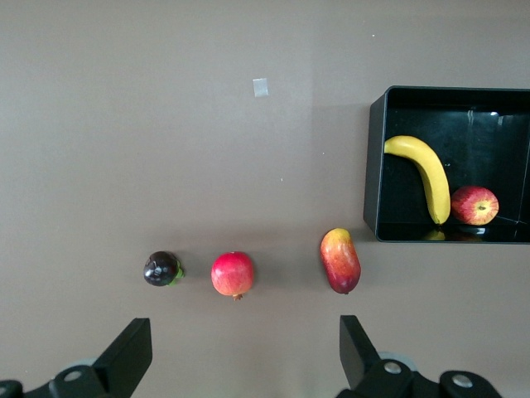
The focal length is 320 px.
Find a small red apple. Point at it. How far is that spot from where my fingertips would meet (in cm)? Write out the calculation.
Where the fingertips would meet: at (247, 324), depth ≈ 16.4 cm
Small red apple: at (474, 203), depth ≈ 53.8 cm
Ahead = object depth - fingertip depth = 53.8 - 16.4 = 37.4 cm
Right of the fingertips ≈ 36.0 cm
Down from the fingertips ≈ -6.1 cm
Distance = √(ahead² + right² + down²) = √(37.4² + 36.0² + (-6.1)²) = 52.3 cm
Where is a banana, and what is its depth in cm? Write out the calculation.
Location: (409, 147)
Opposite edges: (397, 136), (450, 208)
Size in the image = √((450 - 397)² + (208 - 136)²) = 89 px
True size ≈ 16.2 cm
Distance from the camera = focal length · true size / size in the image = 320 · 16.2 / 89 = 58.2 cm
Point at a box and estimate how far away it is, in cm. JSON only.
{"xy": [475, 128], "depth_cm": 58.1}
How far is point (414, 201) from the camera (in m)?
0.60
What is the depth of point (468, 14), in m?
0.55
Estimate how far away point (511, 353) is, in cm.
65.2
